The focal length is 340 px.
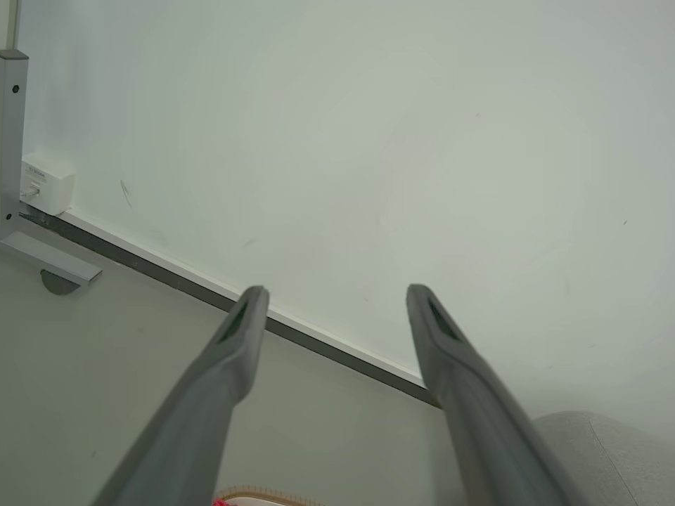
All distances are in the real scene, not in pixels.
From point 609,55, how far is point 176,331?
880mm

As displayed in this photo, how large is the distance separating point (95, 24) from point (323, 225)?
50.7 centimetres

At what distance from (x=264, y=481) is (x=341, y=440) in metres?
0.18

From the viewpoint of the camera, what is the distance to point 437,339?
0.08m

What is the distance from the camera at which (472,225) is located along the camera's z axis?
0.66 m

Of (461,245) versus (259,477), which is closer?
(259,477)

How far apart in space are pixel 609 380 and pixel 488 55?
79.3 centimetres

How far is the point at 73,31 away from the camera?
1.812 ft

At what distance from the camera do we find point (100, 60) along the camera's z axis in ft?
1.87

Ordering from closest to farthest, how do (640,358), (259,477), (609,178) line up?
(259,477), (609,178), (640,358)

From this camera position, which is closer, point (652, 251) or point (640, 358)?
point (652, 251)

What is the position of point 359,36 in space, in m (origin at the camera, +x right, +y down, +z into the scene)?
(0.034, -0.331, 0.533)

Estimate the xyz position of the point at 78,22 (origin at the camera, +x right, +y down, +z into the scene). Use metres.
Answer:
(-0.425, -0.380, 0.546)

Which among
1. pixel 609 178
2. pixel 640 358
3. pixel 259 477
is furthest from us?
pixel 640 358

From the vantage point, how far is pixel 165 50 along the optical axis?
55.8cm

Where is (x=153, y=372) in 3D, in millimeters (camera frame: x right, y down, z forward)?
(-324, 212, 584)

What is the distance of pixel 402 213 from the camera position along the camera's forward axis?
2.157ft

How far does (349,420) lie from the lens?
70.8 cm

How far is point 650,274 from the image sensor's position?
0.67 meters

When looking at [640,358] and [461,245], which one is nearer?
[461,245]

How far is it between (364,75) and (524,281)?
50.4 cm

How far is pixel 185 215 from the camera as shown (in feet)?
2.26

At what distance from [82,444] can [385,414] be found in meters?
0.58
